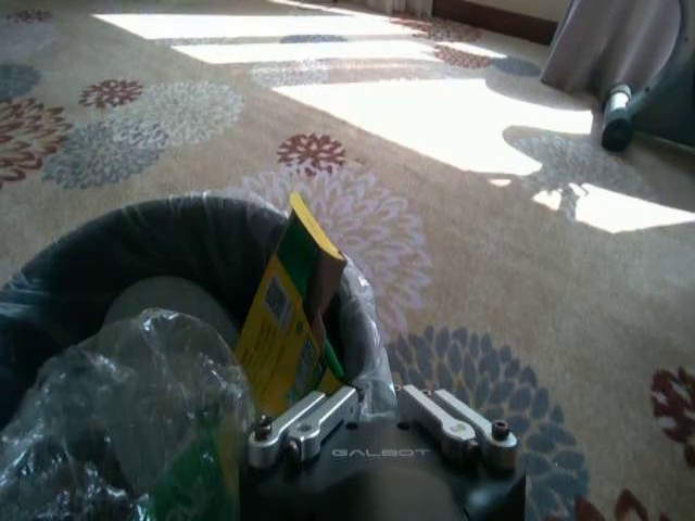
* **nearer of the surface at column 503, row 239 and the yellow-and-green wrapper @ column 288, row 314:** The yellow-and-green wrapper @ column 288, row 314.
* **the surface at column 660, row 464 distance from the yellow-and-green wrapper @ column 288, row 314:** 0.69 m.
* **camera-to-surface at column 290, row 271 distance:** 0.18 m.
